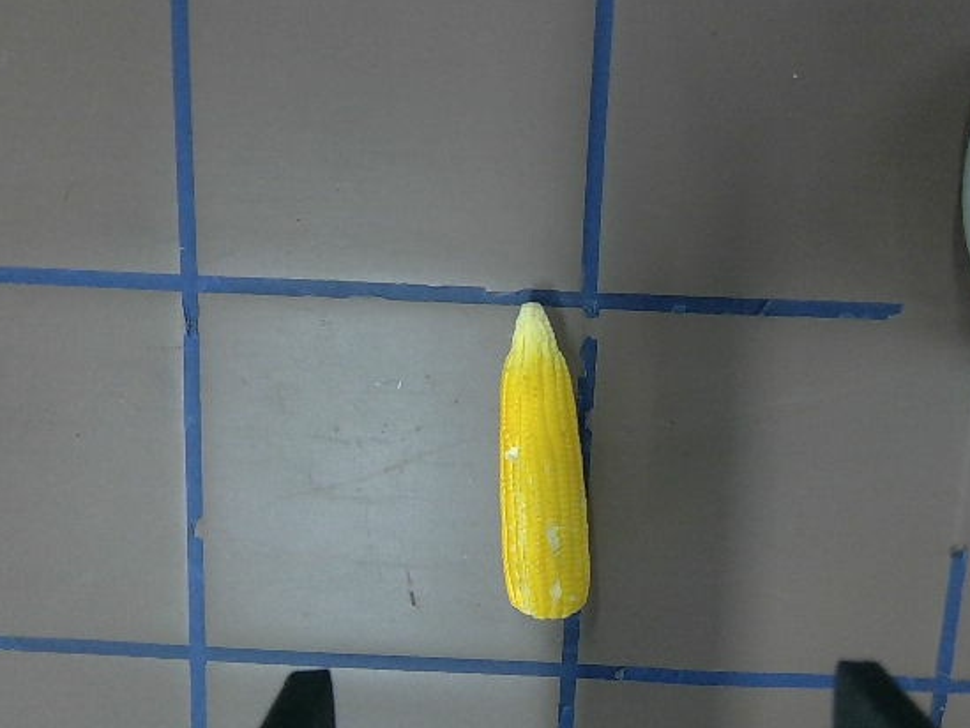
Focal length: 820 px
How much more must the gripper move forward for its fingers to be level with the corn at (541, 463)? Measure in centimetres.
approx. 29.5 centimetres
